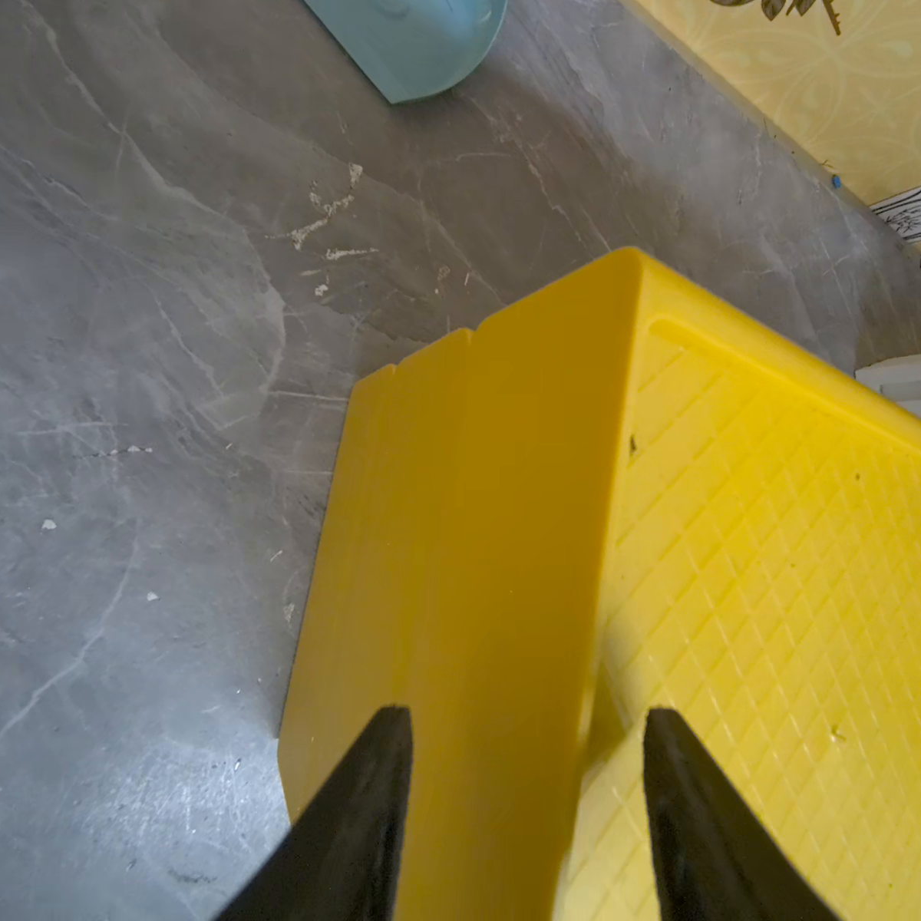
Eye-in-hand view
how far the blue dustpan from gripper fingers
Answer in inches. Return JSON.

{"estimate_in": 13.8}

